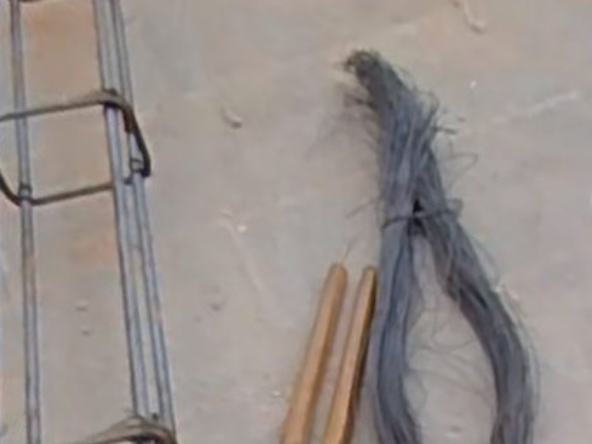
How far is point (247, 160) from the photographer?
86.3 centimetres

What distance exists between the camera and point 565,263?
0.747 meters

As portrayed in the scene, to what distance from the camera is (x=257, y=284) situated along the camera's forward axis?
2.540 ft

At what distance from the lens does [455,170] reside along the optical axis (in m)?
0.792

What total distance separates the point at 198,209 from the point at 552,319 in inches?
10.98

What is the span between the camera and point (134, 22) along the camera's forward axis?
38.39 inches

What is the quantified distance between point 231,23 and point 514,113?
267 mm

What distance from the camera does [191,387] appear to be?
71.8cm

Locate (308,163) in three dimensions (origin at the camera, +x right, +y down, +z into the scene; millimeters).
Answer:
(12, -45, 849)

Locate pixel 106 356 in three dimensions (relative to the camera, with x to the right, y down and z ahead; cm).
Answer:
(-12.8, 9.3, 75.5)

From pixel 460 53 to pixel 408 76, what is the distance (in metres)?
0.065

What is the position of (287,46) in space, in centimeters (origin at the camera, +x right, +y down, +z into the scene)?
(-0.5, -14.8, 94.0)

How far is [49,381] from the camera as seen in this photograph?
761mm

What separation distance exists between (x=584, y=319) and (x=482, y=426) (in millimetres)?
112

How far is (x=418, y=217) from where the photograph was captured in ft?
2.519

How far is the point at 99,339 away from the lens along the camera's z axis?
30.14 inches
